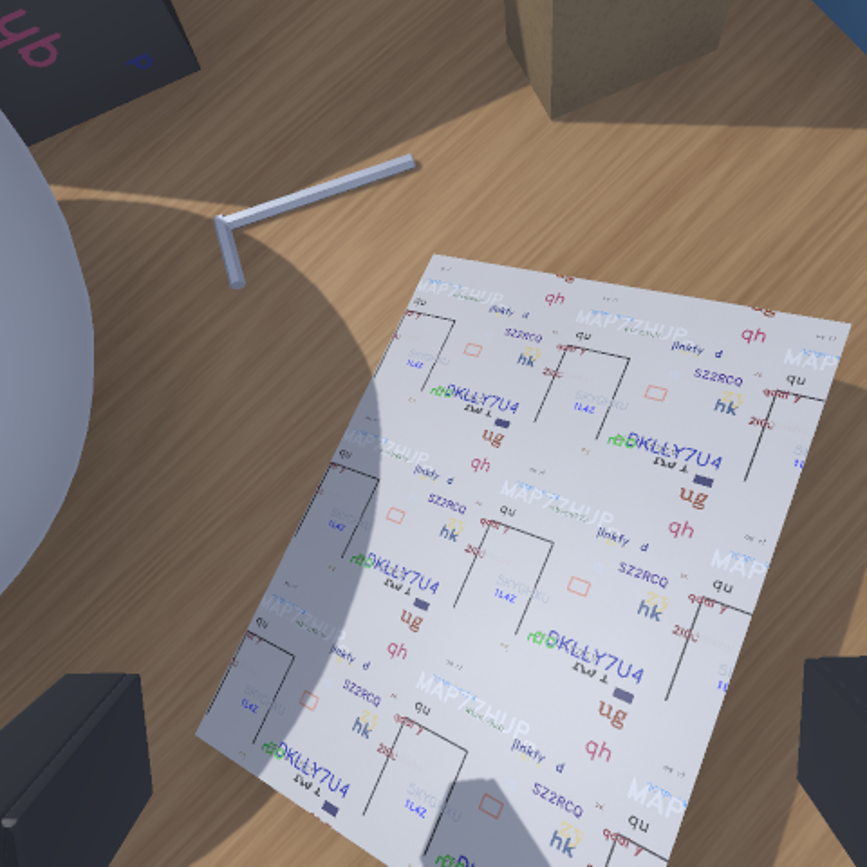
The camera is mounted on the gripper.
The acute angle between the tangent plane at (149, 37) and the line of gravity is 0°.
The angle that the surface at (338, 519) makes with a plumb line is 71°.
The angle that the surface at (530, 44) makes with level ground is 90°.
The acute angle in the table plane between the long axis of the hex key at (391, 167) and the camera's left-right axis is 17°.
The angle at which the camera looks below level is 72°.
